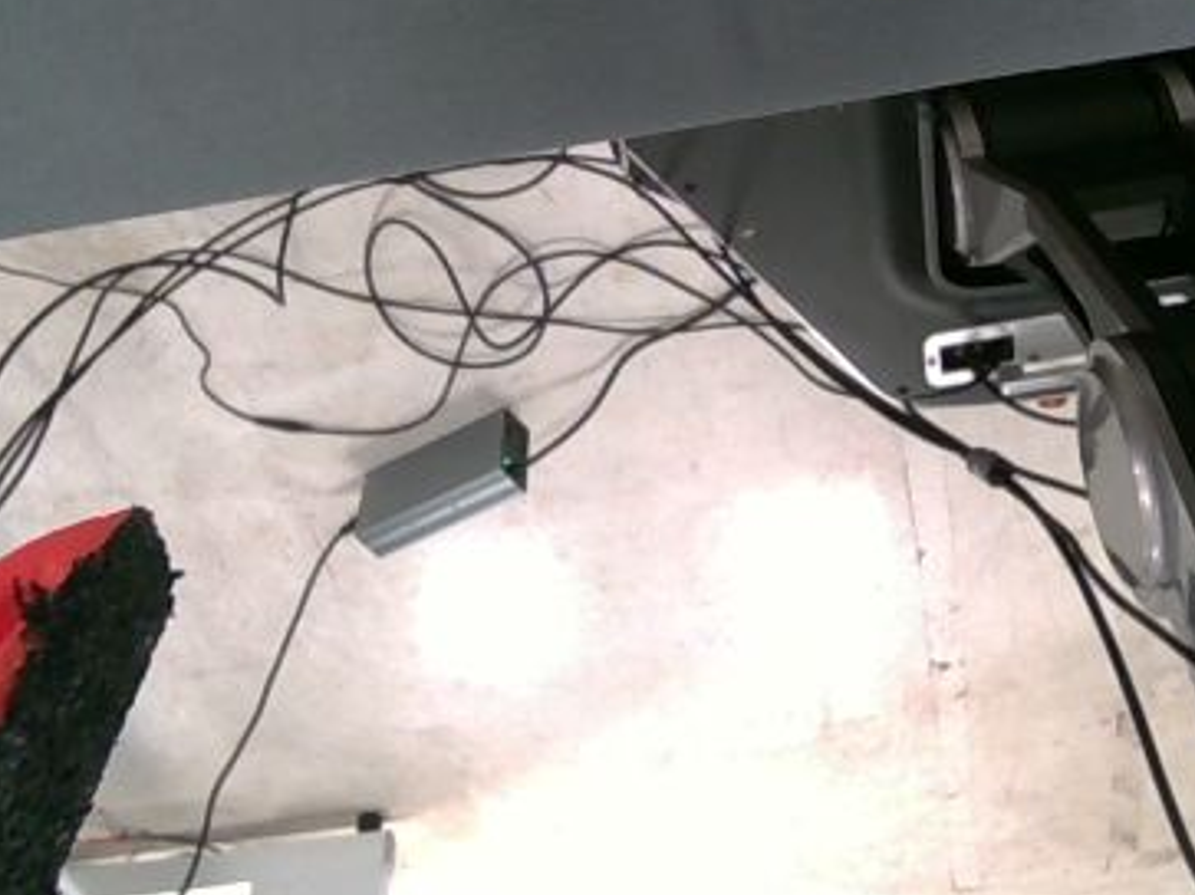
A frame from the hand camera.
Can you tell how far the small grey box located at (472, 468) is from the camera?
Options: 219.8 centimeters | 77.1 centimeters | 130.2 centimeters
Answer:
130.2 centimeters
